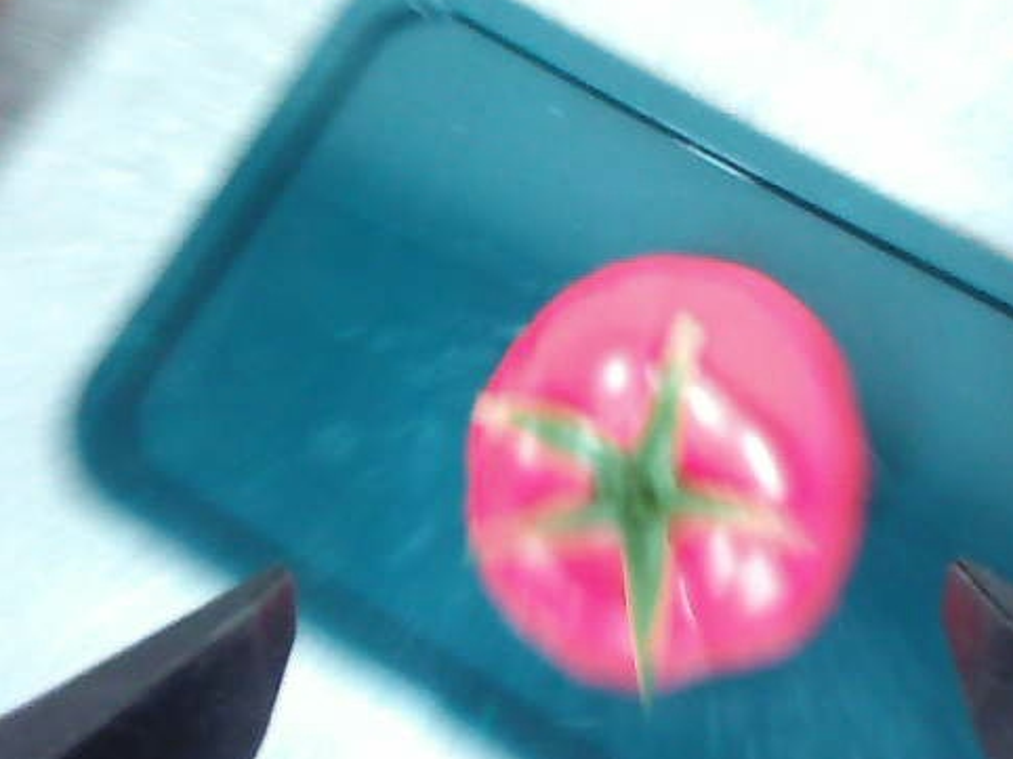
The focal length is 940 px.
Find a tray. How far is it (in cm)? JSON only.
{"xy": [309, 284], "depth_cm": 23.4}
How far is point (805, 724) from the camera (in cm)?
21.0
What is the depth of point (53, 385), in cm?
23.6
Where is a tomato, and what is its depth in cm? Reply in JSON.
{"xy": [660, 472], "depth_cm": 15.4}
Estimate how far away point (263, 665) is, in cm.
11.4
